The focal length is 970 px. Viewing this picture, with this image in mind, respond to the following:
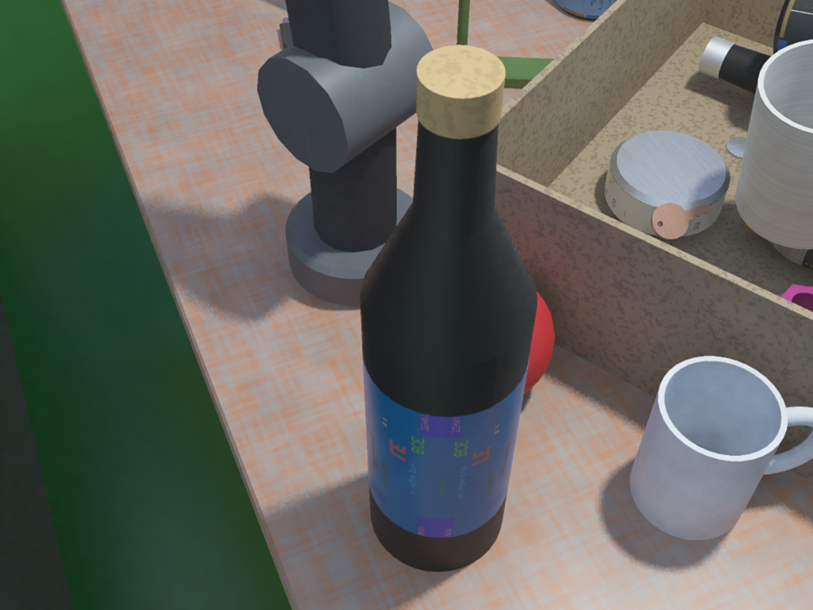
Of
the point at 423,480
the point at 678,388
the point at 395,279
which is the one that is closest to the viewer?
the point at 395,279

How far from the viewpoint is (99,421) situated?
156.4 cm

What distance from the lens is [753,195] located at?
632 mm

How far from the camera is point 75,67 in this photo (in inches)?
85.94

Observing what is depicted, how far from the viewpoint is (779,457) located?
0.55 meters

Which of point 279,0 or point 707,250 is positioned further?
point 279,0

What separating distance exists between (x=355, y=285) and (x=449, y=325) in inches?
10.20

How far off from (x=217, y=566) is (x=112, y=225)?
0.75 m

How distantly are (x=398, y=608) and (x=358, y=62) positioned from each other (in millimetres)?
296

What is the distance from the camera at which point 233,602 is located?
4.485 ft

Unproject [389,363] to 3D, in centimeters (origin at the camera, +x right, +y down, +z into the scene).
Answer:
(-0.7, 2.4, 40.6)

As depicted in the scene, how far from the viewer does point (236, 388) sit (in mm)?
613

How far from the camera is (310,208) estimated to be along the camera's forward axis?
669 mm

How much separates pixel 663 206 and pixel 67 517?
3.637 feet

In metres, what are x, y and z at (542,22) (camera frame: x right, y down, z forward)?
(0.123, -0.255, 0.878)

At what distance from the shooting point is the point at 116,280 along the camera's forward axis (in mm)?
1763

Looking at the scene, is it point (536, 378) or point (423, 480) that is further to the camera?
point (536, 378)

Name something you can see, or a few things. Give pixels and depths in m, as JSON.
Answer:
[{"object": "bottle", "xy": [446, 330], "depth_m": 0.385}, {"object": "can", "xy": [665, 179], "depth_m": 0.685}]
